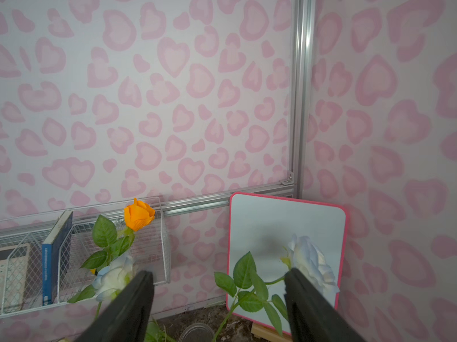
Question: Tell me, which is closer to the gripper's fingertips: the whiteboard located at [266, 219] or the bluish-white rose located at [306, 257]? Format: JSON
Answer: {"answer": "bluish-white rose"}

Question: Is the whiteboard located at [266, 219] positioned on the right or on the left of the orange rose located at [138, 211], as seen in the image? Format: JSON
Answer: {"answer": "right"}

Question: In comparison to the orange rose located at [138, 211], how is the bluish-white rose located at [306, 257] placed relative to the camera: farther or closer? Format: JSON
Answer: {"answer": "closer"}

